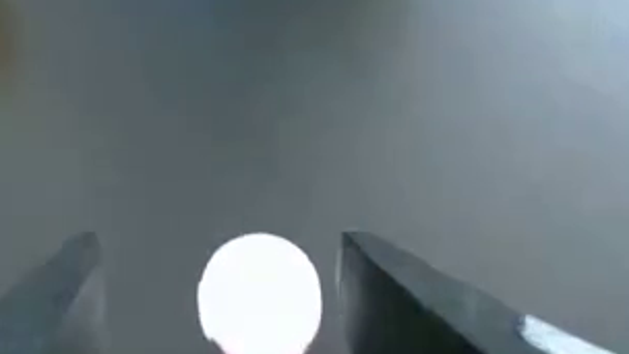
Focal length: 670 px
Looking at this photo, is the white cap at (255,309) farther from the camera than pixel (361,321)? True or false?
=> true
Looking at this photo, is pixel (133,328) farther from the camera than pixel (625,168)? True or false?
=> false
Work out how far pixel (154,249) is from the camera's viewpoint. A rough figure will do.
=> Pixel (154,249) sits about 222 mm away.
I'd like the distance from the camera to pixel (576,187). A rough figure will do.
=> Maybe 241 mm.
Next, the distance between pixel (154,249) and the white cap at (255,309). A rough figure will do.
=> About 84 mm apart.
If you stretched a string from pixel (133,328) straight to pixel (361,321), how long would it be? A rough figure will do.
=> They're about 129 mm apart.
